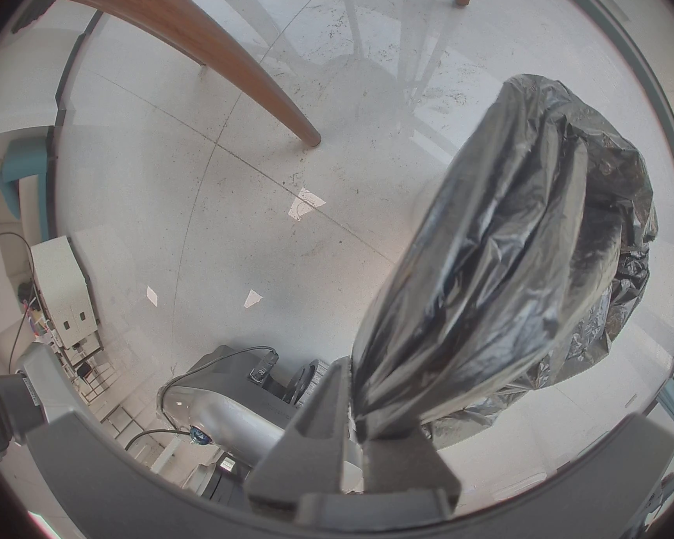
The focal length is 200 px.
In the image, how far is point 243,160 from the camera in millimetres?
346

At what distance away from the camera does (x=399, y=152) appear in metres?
0.290

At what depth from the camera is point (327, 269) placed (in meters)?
0.382

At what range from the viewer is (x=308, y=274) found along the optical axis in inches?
15.54

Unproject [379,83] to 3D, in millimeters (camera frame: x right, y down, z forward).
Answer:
(66, -304, 249)

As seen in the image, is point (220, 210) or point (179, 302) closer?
point (220, 210)

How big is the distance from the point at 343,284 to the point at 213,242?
31.0cm

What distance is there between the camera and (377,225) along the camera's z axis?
340mm

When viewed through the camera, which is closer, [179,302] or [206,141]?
[206,141]

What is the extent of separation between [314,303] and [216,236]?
268 millimetres

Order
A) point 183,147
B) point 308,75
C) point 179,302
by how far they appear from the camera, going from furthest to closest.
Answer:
point 179,302 → point 183,147 → point 308,75

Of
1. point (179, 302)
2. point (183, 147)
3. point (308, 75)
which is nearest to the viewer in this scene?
point (308, 75)

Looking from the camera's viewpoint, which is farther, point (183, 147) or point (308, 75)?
point (183, 147)

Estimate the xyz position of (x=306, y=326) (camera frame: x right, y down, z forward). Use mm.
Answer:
(-67, 125, 440)

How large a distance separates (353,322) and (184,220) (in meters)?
0.469

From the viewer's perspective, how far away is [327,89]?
0.897ft

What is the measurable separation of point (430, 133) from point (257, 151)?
0.308 metres

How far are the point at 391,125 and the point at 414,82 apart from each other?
0.086 m

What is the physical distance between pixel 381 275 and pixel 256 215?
10.46 inches

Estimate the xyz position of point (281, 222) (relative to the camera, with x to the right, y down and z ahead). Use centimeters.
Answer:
(-10.5, -8.8, 37.2)

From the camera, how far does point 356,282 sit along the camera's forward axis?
14.88 inches

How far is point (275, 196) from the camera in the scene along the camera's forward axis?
35.8 cm

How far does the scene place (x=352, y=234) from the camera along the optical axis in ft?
1.155
